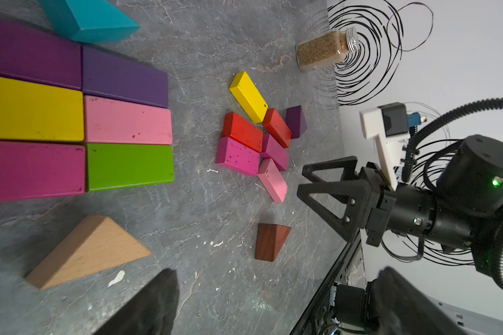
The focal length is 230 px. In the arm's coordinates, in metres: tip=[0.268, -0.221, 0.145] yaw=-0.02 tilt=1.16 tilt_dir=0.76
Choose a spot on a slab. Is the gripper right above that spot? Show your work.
Slab: at (15, 57)
Spot straight below the gripper: (134, 251)
Gap right in the image ~ -0.068 m
Gap up in the image ~ 0.100 m
Image right, in the arm's axes = (cos(yaw), sin(yaw)) = (cos(-0.02), sin(-0.02)) = (1.000, -0.020)
Image up, in the arm's axes = (-sin(yaw), cos(yaw)) = (0.020, 1.000)
Move = gap right * image right + gap up * image up = -0.068 * (1.000, -0.020) + 0.100 * (0.020, 1.000) = (-0.066, 0.101) m
New position = tip + move = (0.268, -0.221) + (-0.066, 0.101) = (0.202, -0.120) m
Length of the move = sqrt((-0.066)**2 + 0.101**2) = 0.121 m
Lined up (within 0.02 m)? 0.121 >= 0.02, so no
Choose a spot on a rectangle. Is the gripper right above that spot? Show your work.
Rectangle: at (40, 107)
Spot straight below the gripper: (134, 251)
Gap right in the image ~ -0.055 m
Gap up in the image ~ 0.078 m
Image right, in the arm's axes = (cos(yaw), sin(yaw)) = (cos(-0.02), sin(-0.02)) = (1.000, -0.020)
Image up, in the arm's axes = (-sin(yaw), cos(yaw)) = (0.020, 1.000)
Move = gap right * image right + gap up * image up = -0.055 * (1.000, -0.020) + 0.078 * (0.020, 1.000) = (-0.053, 0.079) m
New position = tip + move = (0.268, -0.221) + (-0.053, 0.079) = (0.215, -0.142) m
Length of the move = sqrt((-0.053)**2 + 0.079**2) = 0.095 m
Lined up (within 0.02 m)? 0.095 >= 0.02, so no
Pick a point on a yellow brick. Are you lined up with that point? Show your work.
Yellow brick: at (242, 87)
Spot straight below the gripper: (134, 251)
Gap right in the image ~ 0.115 m
Gap up in the image ~ 0.160 m
Image right, in the arm's axes = (cos(yaw), sin(yaw)) = (cos(-0.02), sin(-0.02)) = (1.000, -0.020)
Image up, in the arm's axes = (-sin(yaw), cos(yaw)) = (0.020, 1.000)
Move = gap right * image right + gap up * image up = 0.115 * (1.000, -0.020) + 0.160 * (0.020, 1.000) = (0.118, 0.158) m
New position = tip + move = (0.268, -0.221) + (0.118, 0.158) = (0.386, -0.063) m
Length of the move = sqrt(0.118**2 + 0.158**2) = 0.197 m
Lined up (within 0.02 m)? 0.197 >= 0.02, so no
